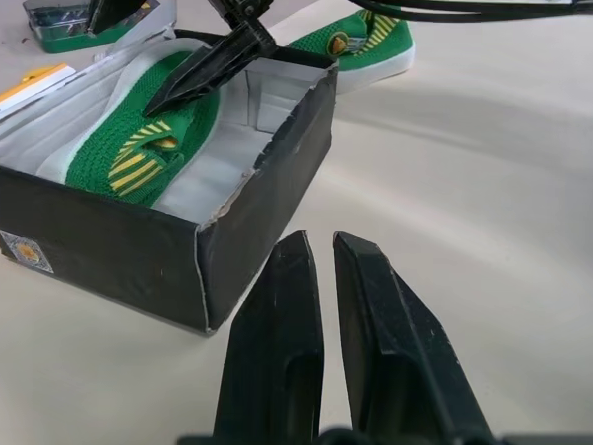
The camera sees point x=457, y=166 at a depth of 290 millimetres.
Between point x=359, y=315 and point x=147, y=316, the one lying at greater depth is point x=147, y=316.
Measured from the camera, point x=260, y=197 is 188 millimetres away.
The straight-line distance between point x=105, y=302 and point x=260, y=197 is 95 millimetres.
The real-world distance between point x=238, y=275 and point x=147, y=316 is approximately 50 millimetres.
